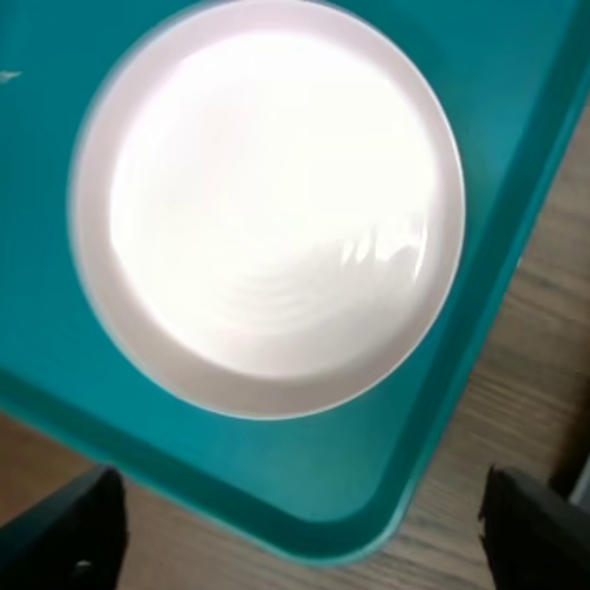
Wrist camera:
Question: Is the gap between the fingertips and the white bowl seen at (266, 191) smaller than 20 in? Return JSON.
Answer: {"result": true}

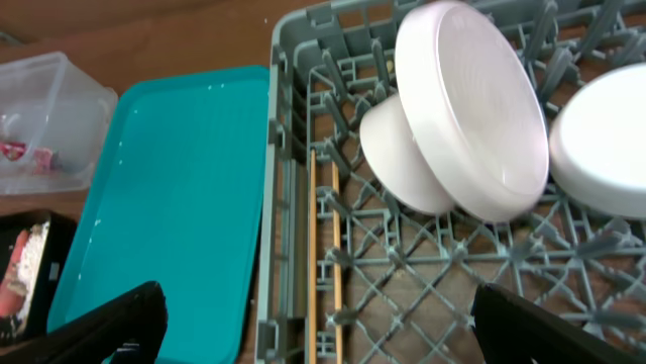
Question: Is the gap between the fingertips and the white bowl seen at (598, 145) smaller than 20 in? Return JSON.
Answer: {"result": true}

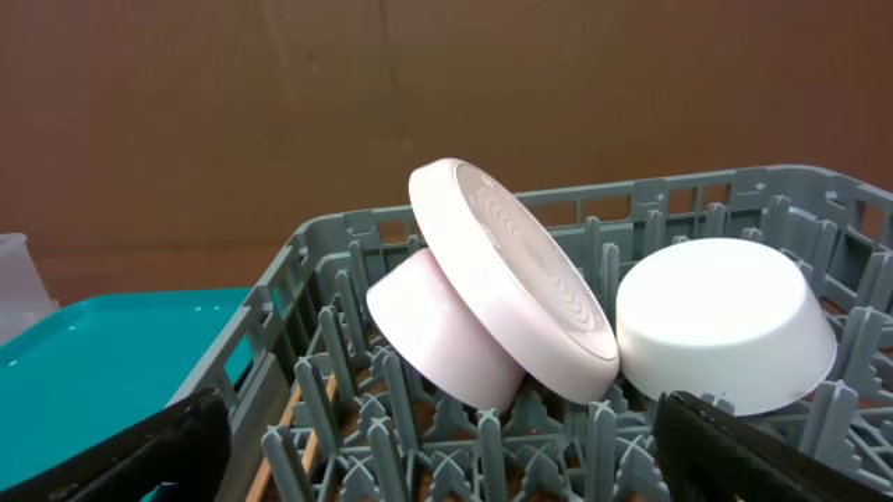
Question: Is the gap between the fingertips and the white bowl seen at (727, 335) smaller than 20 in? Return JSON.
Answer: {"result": true}

